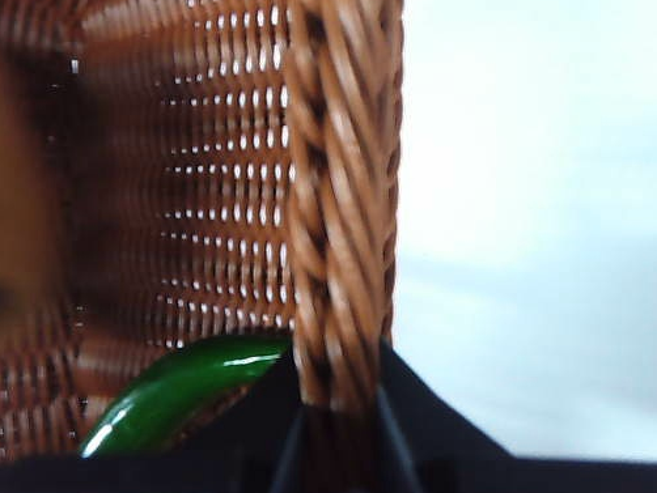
which is deeper the spot at pixel (168,140) or the spot at pixel (186,356) the spot at pixel (168,140)
How far are the spot at pixel (168,140) and the cucumber at (178,391) from each other? 9.4 centimetres
Can you tell me which is farther away, the spot at pixel (408,462) or the spot at pixel (225,298)? the spot at pixel (225,298)
Which object has the greater depth, the spot at pixel (193,203) or the cucumber at (178,391)? the spot at pixel (193,203)
quick check: the spot at pixel (559,110) or the spot at pixel (259,117) closer to cam? the spot at pixel (259,117)
